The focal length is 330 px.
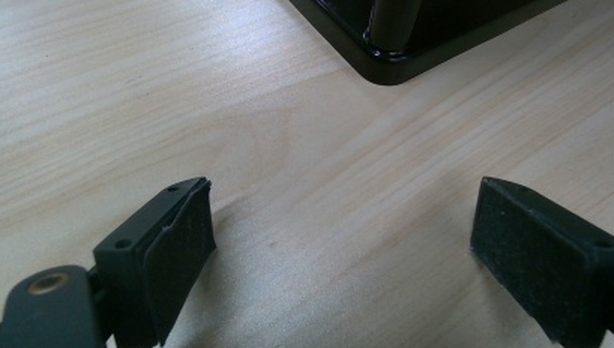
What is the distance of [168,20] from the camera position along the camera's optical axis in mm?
153

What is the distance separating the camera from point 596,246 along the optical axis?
0.056 metres

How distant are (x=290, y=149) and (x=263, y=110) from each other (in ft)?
0.070

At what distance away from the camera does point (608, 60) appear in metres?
0.140

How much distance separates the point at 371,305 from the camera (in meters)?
0.094

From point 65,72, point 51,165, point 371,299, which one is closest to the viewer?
point 371,299

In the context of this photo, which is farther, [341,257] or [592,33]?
[592,33]

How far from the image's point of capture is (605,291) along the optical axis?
55 mm

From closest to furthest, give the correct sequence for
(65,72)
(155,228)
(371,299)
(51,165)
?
(155,228), (371,299), (51,165), (65,72)

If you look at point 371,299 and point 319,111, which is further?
point 319,111

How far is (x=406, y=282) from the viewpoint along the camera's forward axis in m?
0.097

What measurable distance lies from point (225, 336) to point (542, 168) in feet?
0.392

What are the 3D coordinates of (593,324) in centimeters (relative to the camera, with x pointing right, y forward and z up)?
(5.2, 5.8, -2.7)

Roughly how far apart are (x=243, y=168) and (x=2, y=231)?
79 mm

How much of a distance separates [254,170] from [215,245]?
0.029 meters

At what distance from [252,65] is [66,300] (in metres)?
0.110

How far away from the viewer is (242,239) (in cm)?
10.4

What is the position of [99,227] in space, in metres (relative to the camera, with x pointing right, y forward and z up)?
(-0.067, 0.106, -0.017)

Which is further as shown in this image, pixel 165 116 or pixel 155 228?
pixel 165 116

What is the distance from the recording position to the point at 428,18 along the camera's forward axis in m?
0.134

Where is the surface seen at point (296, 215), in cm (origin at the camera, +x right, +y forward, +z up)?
(-0.3, 10.8, -1.4)

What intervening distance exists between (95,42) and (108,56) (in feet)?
0.039

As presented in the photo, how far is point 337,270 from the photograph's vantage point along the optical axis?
0.099 m
